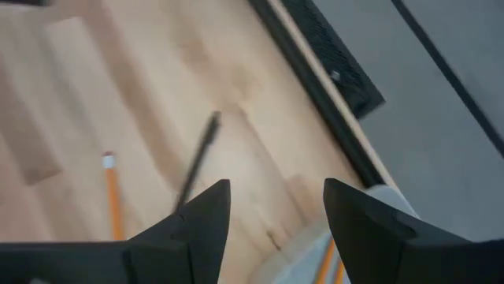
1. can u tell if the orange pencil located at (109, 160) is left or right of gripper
Hmm, left.
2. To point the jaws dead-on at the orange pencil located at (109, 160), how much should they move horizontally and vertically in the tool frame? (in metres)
Shift 0.181 meters left and 0.069 meters down.
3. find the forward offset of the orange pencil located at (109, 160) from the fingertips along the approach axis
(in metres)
0.179 meters forward.
